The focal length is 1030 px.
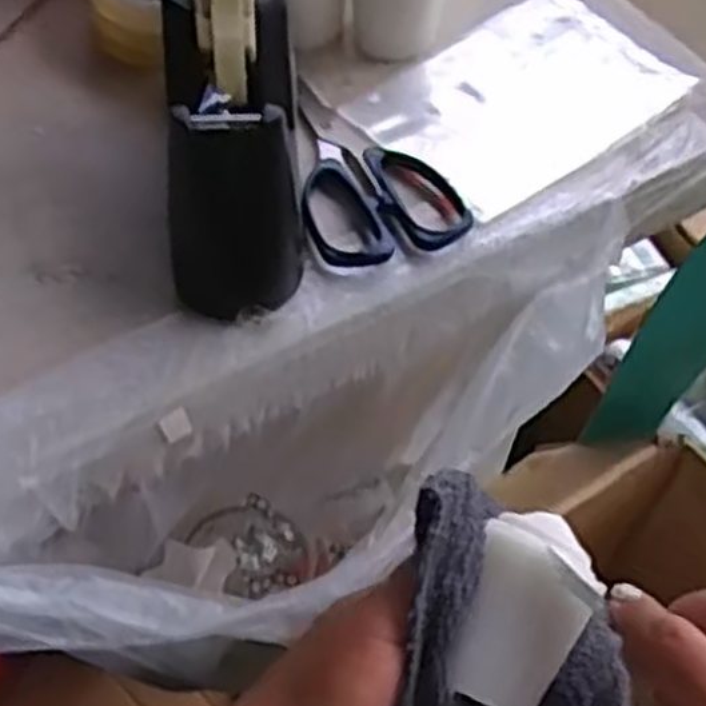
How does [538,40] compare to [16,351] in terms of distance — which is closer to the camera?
[16,351]

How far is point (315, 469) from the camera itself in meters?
0.670

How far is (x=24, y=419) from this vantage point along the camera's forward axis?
44.0 centimetres

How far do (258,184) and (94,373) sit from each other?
0.110 metres

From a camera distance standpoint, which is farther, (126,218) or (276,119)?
(126,218)

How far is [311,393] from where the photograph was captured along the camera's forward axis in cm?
50.2

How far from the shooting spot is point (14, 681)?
2.994 feet

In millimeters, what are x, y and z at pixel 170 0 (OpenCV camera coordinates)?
(-80, -155, 461)

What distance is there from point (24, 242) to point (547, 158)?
274 millimetres

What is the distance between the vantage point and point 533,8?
62.6 cm

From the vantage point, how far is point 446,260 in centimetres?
50.6

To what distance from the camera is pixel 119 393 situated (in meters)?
0.448

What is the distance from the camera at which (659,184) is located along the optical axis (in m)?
0.553

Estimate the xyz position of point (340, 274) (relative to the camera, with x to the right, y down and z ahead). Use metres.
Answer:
(-0.006, -0.038, 0.497)

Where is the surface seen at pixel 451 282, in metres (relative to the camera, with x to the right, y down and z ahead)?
(0.049, -0.035, 0.509)

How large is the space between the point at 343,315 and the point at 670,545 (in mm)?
313

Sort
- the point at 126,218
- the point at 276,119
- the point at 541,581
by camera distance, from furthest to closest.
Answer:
the point at 126,218, the point at 276,119, the point at 541,581

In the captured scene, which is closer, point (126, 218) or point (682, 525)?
point (126, 218)

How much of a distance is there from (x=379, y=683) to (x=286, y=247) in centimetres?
20.0

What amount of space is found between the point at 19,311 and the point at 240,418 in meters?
0.110

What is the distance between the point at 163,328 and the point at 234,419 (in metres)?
0.052

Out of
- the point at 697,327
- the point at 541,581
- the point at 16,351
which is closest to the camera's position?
the point at 541,581

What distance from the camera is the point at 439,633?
35.7 centimetres
